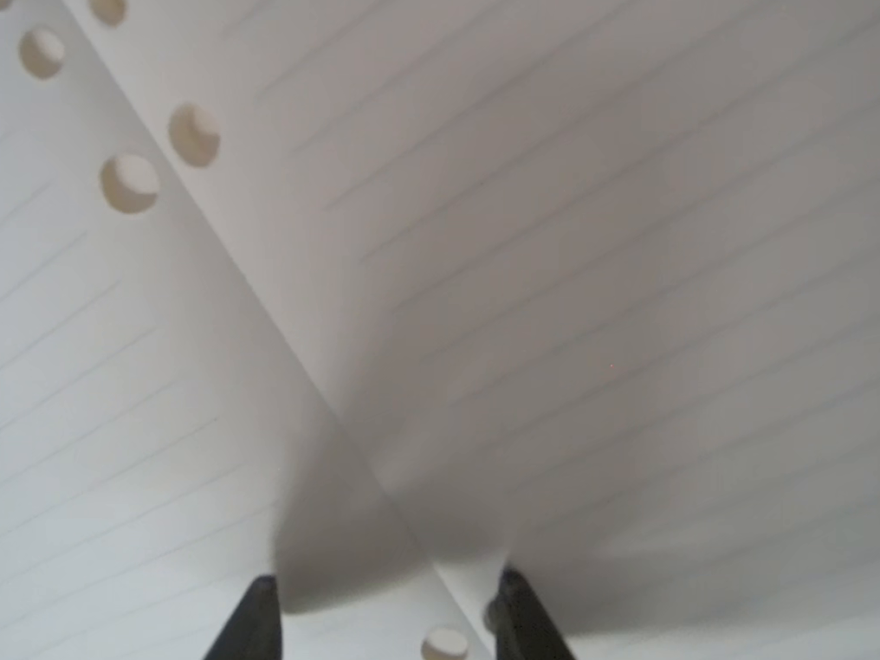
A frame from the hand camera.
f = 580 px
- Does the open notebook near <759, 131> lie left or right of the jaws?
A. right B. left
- A.
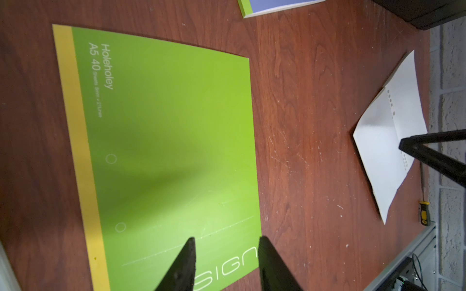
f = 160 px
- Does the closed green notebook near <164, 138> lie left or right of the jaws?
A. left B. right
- A.
